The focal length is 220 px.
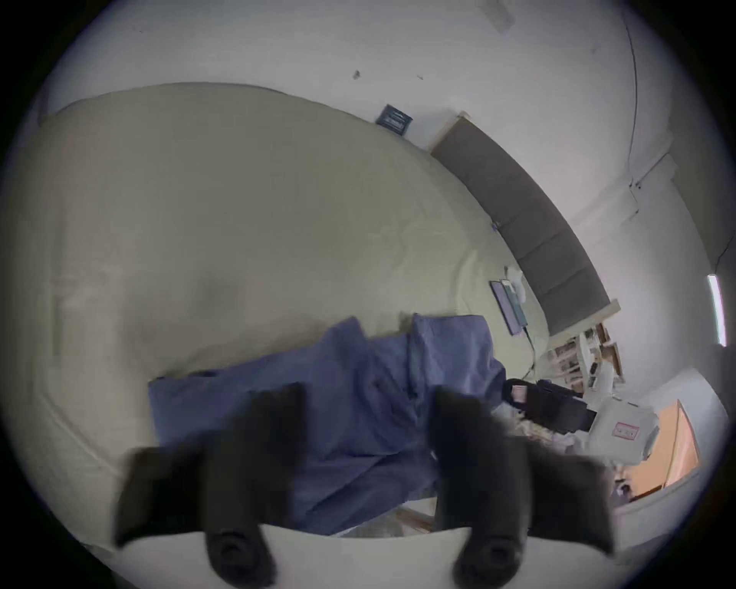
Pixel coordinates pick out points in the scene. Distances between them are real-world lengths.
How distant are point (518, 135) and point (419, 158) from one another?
41.85 inches

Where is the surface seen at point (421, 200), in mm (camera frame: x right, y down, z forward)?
(143, -254, 536)

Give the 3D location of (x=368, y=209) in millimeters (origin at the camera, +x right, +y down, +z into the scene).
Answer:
(-1, -155, 374)

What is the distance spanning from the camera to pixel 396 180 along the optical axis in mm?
520

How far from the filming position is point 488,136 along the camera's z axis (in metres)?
0.761

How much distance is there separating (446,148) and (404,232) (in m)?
0.928

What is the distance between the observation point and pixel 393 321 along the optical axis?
0.284 meters

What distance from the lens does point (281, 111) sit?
43.2 cm

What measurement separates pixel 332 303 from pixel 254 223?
13.8cm

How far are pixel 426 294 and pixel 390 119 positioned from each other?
103.6 centimetres

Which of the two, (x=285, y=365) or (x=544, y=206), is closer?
(x=285, y=365)

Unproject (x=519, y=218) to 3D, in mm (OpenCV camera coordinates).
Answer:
(611, -311, 710)

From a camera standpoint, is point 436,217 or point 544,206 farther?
point 544,206

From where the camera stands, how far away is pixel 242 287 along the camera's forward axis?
0.627ft

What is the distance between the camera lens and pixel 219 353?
154mm

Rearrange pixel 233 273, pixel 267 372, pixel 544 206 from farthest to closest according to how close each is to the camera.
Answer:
pixel 544 206
pixel 233 273
pixel 267 372

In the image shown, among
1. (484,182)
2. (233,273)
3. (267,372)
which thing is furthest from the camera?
(484,182)

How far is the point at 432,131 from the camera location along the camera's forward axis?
986 mm

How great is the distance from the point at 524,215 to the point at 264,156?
0.903 metres

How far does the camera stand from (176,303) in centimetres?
14.6

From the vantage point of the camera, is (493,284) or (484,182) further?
(484,182)

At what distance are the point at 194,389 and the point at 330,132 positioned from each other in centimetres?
65.2

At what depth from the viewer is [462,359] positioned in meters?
0.265
